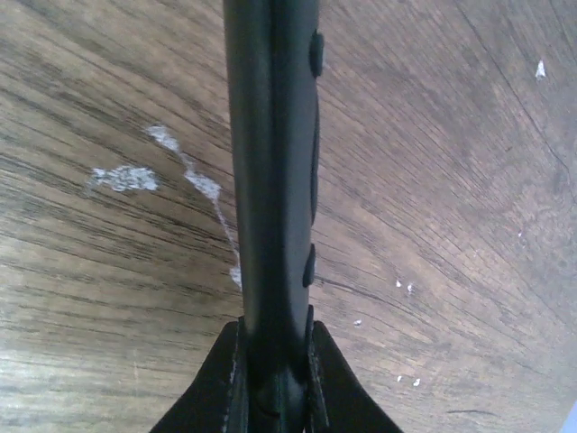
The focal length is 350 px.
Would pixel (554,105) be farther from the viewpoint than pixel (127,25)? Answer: yes
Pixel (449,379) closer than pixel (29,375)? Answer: no
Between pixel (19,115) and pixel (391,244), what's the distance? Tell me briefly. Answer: It's about 12.8 centimeters.
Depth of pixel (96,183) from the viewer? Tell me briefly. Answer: Estimated at 8.6 centimeters.
